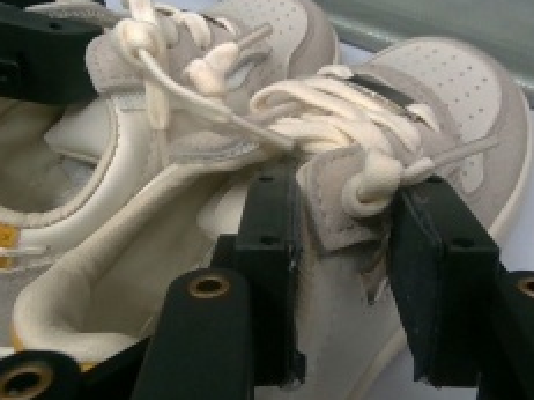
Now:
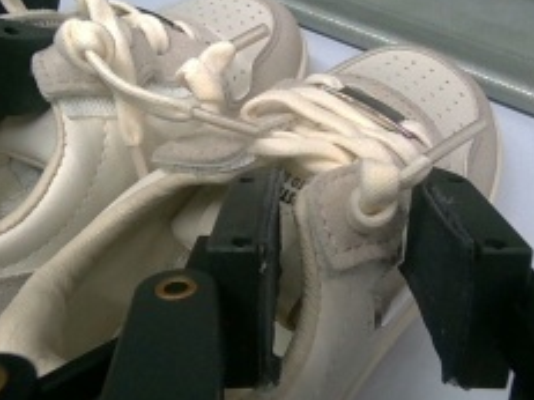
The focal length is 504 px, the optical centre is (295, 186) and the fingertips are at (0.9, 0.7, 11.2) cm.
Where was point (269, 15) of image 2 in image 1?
[303, 12]
